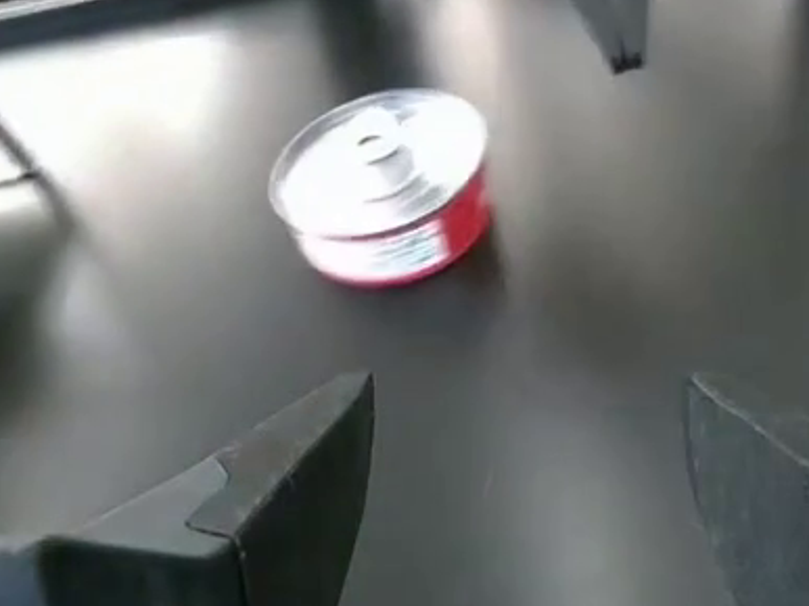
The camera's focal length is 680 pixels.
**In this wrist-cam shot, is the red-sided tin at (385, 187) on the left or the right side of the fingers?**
Left

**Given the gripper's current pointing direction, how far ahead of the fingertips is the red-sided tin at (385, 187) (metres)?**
0.148 metres

